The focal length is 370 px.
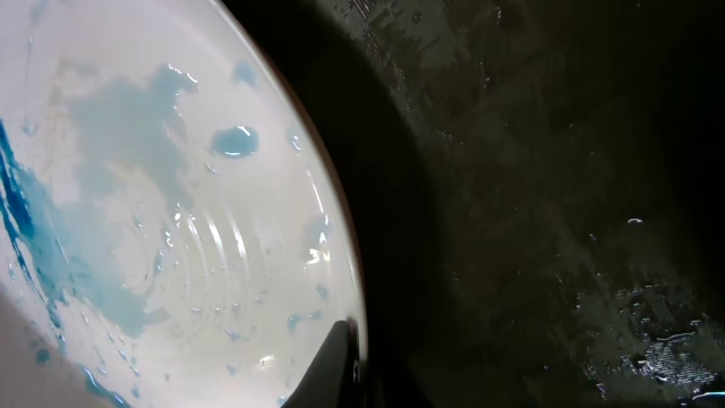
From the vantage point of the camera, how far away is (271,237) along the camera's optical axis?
0.095 meters

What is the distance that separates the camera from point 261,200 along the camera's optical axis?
0.092 meters

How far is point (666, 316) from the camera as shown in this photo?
0.076 m

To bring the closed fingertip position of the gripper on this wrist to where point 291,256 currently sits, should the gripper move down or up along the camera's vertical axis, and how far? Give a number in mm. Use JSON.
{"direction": "up", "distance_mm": 21}

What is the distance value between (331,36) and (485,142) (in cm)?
3.9

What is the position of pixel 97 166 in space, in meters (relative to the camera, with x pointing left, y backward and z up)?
(0.076, -0.107, 0.011)

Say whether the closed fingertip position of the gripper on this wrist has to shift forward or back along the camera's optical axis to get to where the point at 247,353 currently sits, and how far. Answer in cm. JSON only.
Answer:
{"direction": "forward", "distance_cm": 1.9}

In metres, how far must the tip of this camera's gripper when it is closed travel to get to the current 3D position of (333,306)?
0.010

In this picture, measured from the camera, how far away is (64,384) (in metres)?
0.149

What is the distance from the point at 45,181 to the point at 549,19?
0.480 ft

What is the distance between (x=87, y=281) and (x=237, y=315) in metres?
0.063

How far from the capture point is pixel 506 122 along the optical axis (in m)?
0.073

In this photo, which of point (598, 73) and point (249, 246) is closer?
point (598, 73)

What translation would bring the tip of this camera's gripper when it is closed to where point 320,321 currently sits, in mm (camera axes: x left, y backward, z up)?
(10, -4, 3)

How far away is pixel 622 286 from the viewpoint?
0.076 metres

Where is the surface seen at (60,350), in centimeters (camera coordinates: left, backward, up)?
(12.3, -15.0, -6.1)

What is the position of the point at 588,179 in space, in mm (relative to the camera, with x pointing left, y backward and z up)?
(-45, -72, 4)

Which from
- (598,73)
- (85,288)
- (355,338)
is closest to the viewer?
(598,73)

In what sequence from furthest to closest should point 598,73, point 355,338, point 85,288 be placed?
point 85,288
point 355,338
point 598,73

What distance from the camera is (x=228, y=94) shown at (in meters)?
0.085

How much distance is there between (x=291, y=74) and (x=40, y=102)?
3.15 inches

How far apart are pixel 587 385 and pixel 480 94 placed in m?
0.073

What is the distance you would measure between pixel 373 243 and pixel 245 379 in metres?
0.068

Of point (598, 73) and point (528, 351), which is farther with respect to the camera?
point (528, 351)

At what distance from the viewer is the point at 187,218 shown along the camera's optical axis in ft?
0.335

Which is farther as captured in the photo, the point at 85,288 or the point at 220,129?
the point at 85,288

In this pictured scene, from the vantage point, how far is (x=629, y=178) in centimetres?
6.9
